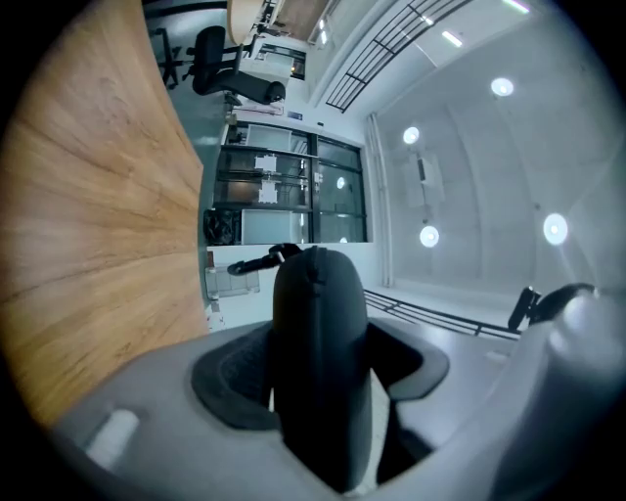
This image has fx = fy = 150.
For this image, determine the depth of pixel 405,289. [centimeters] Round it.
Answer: The distance from the camera to pixel 405,289 is 361 cm.
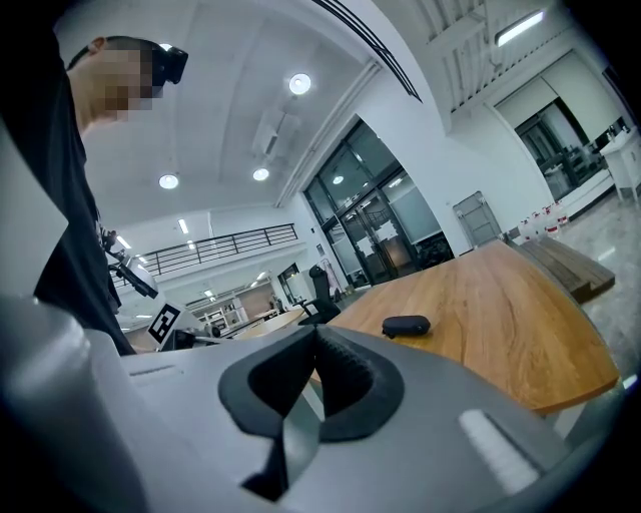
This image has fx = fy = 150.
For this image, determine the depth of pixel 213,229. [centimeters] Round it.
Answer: The distance from the camera to pixel 213,229 is 428 cm.
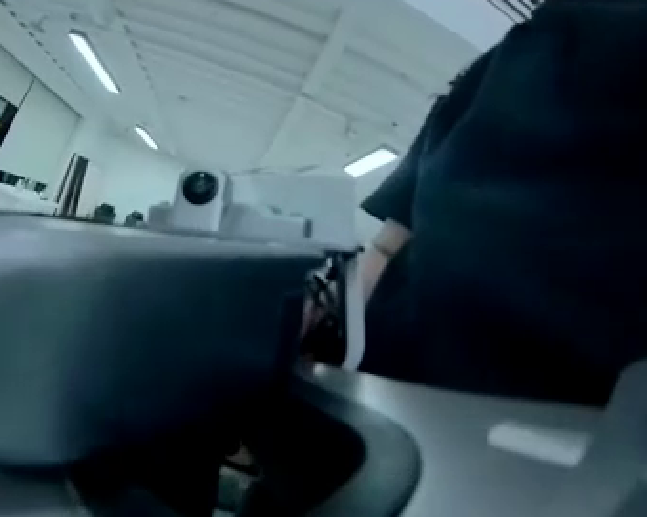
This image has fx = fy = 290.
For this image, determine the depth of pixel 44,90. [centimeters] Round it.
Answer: The distance from the camera to pixel 44,90 is 240 cm.
